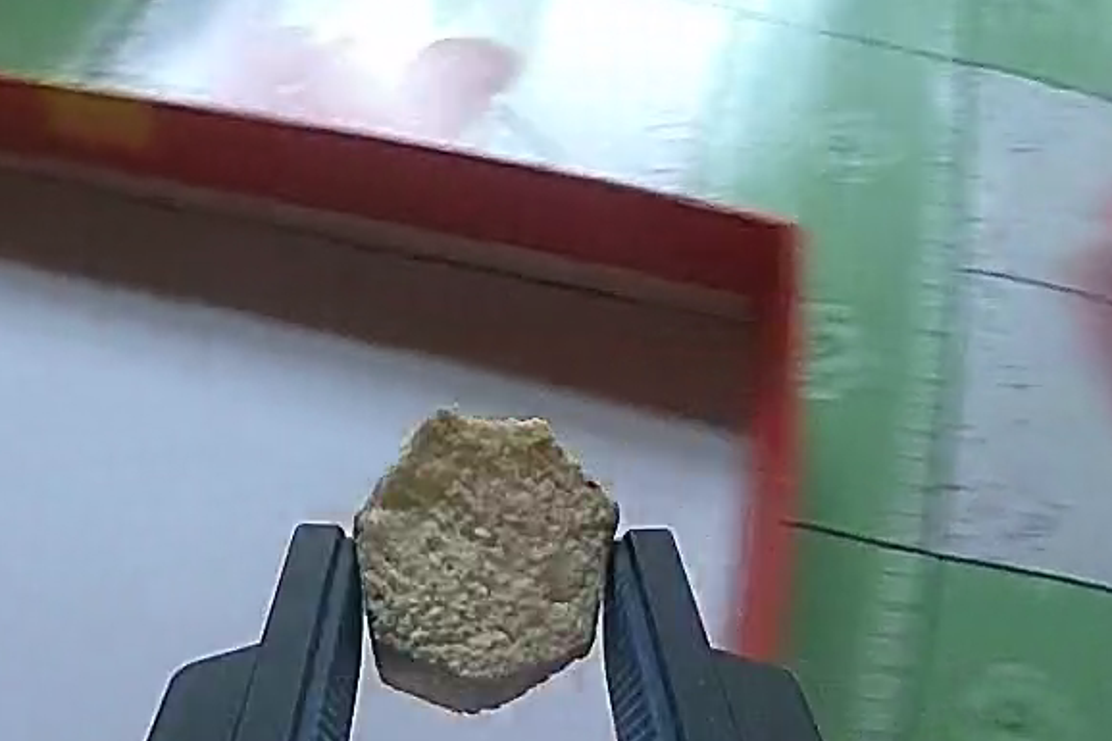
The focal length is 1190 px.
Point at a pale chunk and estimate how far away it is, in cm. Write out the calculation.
Pixel: (485, 528)
Opposite edges: (450, 710), (505, 418)
Size in the image = sqrt((505 - 450)^2 + (710 - 418)^2) = 297 px
True size: about 3.0 cm
Depth = focal length * true size / size in the image = 1190 * 3.0 / 297 = 12.0 cm
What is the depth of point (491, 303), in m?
0.224
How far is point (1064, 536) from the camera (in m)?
0.199
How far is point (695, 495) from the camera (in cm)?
20.1
